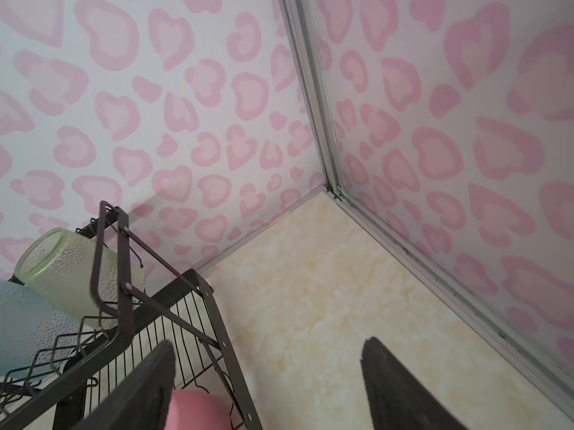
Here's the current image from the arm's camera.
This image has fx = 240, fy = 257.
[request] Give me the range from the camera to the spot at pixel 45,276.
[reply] Roughly 20 centimeters.
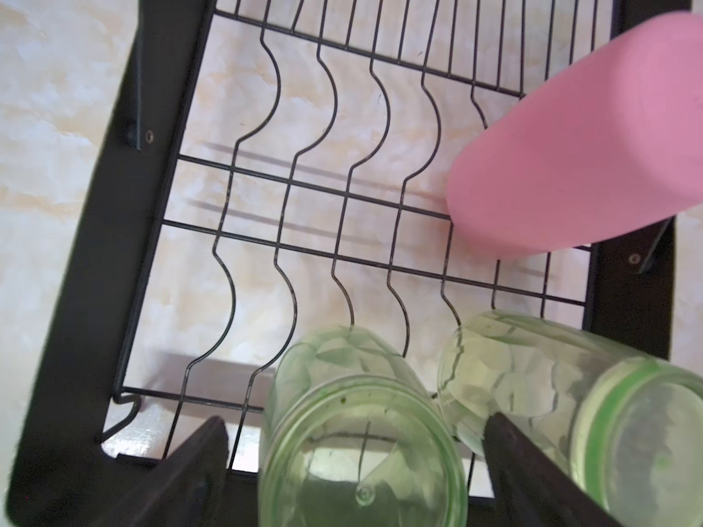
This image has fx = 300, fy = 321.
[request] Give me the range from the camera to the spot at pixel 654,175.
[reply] Roughly 9 centimeters.
